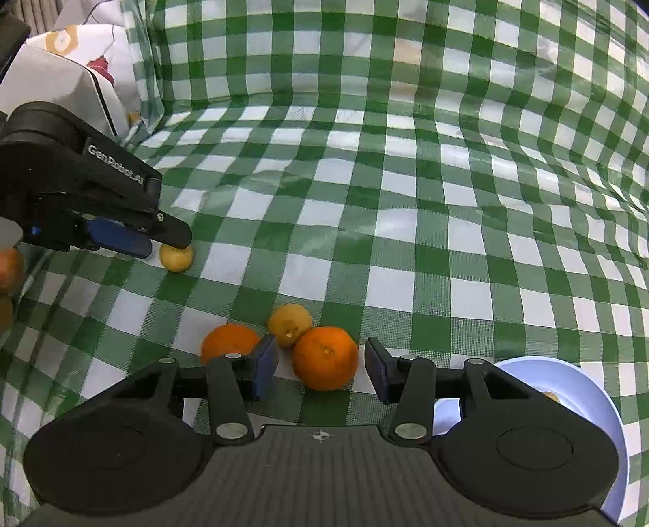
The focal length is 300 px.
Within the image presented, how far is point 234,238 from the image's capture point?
0.751ft

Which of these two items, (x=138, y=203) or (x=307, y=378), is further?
(x=307, y=378)

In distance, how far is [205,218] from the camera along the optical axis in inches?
9.40

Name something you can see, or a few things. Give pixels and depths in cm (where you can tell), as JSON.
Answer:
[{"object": "green-and-white checked cloth", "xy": [405, 202], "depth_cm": 25.1}, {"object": "pale blue plate", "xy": [579, 389]}]

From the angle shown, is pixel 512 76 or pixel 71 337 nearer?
pixel 71 337

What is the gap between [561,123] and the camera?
11.00 inches

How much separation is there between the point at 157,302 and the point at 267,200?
0.122 m

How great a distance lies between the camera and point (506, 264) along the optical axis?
8.36 inches

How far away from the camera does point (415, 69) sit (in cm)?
29.4

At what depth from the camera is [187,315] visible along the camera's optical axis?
193 mm

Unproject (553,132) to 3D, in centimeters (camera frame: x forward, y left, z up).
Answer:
(29.4, -32.0, 19.1)

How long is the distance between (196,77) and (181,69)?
0.029 meters

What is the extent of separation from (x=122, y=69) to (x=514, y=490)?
1.555ft

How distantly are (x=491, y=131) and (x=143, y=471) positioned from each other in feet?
1.433

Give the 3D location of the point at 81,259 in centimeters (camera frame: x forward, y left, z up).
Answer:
(21.1, 21.6, 1.1)

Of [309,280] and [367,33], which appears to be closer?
[309,280]

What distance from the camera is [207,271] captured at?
0.701ft

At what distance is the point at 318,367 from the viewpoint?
157mm
